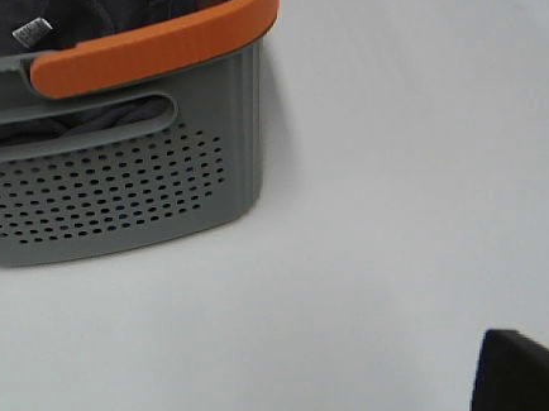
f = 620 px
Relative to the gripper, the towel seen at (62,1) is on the left.
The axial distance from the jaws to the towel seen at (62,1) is 0.427 m.
